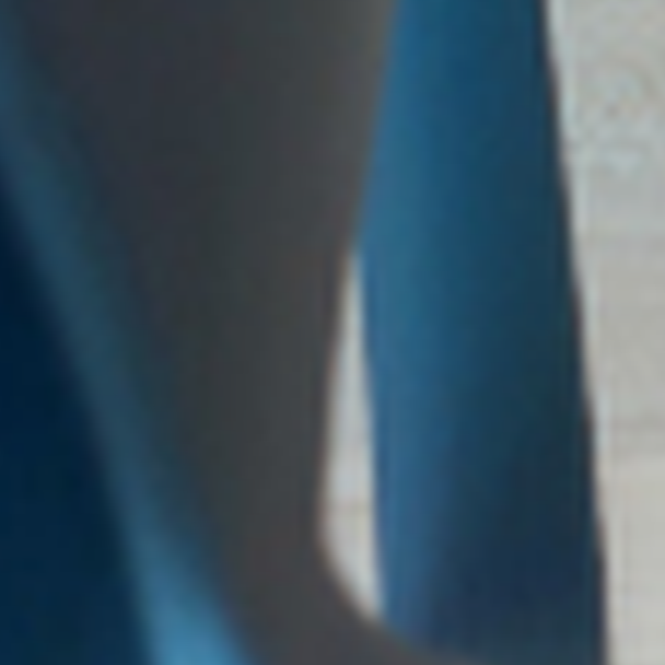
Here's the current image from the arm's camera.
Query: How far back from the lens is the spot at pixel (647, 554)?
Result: 7.4 inches
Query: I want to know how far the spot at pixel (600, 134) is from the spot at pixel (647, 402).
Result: 1.2 inches
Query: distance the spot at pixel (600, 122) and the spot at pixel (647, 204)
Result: 0.4 inches
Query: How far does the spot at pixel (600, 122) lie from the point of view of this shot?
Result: 6.0 inches
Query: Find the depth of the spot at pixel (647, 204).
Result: 6.2 inches
